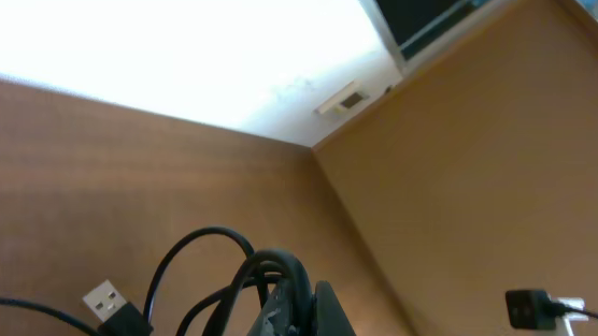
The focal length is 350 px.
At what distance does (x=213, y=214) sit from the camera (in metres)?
0.564

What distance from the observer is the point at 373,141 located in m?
1.076

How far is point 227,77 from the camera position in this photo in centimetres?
60.6

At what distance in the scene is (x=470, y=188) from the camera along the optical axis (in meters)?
0.936

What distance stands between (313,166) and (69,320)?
814mm

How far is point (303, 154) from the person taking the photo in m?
1.065

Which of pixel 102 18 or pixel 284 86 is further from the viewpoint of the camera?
pixel 284 86

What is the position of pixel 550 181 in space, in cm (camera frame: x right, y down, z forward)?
(63.0, 3.5, 84.6)

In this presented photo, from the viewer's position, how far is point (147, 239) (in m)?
0.435

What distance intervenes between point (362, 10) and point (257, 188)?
15.45 inches

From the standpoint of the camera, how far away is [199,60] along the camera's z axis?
0.537 m

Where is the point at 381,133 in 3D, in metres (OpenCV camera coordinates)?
(0.253, -0.105, 1.066)

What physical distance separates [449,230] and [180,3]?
2.818 feet

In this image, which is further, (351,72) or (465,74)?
(465,74)

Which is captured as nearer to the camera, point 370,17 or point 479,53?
point 370,17

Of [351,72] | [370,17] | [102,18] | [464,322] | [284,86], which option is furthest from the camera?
[464,322]

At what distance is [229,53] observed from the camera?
55.6 cm

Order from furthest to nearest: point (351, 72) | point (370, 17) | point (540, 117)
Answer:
point (540, 117) > point (351, 72) > point (370, 17)

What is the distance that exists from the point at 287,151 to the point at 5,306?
2.397 feet

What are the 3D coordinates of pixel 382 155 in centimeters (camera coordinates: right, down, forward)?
(25.5, -3.9, 106.0)

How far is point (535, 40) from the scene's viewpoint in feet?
2.875

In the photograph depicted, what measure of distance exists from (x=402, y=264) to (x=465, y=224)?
0.702ft
